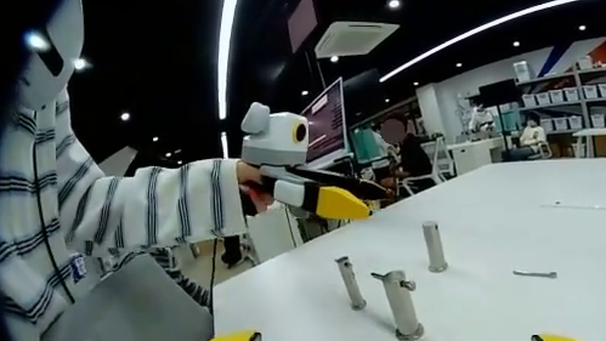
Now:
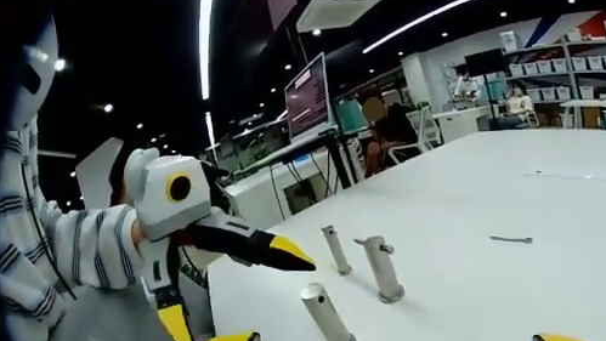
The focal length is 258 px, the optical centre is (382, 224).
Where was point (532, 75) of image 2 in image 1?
[544, 105]
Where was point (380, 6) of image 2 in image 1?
[397, 35]
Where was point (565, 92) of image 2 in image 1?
[577, 122]
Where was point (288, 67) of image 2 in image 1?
[305, 93]
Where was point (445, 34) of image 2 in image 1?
[459, 64]
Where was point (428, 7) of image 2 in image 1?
[443, 37]
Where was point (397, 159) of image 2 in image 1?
[411, 190]
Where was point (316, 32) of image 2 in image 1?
[334, 58]
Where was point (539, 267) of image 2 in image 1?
[560, 303]
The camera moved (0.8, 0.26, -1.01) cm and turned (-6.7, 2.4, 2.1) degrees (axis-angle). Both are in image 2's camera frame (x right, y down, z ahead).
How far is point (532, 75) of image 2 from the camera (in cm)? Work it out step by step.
In image 1: (544, 105)
Lens distortion: too large to triangulate
Depth: about 378.2 cm
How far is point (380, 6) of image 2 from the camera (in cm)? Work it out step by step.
In image 1: (397, 35)
Lens distortion: too large to triangulate
Depth: about 308.5 cm
